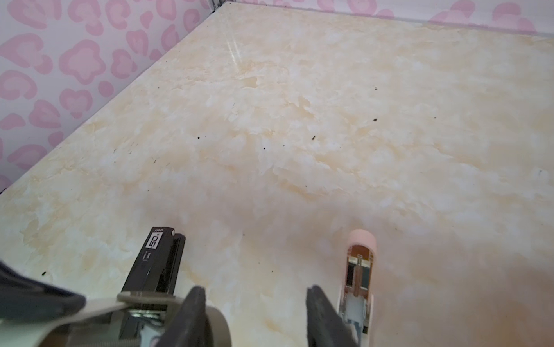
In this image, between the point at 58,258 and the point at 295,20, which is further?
the point at 295,20

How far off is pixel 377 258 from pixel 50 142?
658 millimetres

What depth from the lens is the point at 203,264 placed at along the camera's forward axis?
0.293m

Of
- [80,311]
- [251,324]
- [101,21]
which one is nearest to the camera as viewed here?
[80,311]

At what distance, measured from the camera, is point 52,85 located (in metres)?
0.489

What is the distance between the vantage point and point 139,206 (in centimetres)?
35.1

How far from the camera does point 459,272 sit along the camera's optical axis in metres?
0.249

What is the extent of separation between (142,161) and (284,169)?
23.1 cm

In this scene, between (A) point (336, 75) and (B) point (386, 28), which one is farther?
(B) point (386, 28)

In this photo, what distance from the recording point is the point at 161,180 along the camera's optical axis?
369mm

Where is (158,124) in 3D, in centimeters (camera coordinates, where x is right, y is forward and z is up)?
(-20.7, 43.5, 8.0)

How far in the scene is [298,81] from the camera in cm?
42.1

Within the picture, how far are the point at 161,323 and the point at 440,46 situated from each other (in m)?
0.469

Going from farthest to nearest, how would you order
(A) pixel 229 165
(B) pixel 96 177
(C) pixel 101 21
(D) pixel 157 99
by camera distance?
(C) pixel 101 21 > (D) pixel 157 99 > (B) pixel 96 177 > (A) pixel 229 165

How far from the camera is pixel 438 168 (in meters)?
0.301

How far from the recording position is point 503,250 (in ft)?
0.827

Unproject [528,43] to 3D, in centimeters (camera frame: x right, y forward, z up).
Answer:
(33.3, 36.9, 16.4)

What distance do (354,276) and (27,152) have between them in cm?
65.5

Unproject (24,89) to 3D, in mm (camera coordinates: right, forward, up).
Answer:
(-492, 455, 153)

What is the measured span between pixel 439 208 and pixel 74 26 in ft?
2.234

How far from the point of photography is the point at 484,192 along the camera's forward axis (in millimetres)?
280

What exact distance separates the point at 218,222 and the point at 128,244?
120mm

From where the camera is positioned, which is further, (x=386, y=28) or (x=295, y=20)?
(x=295, y=20)
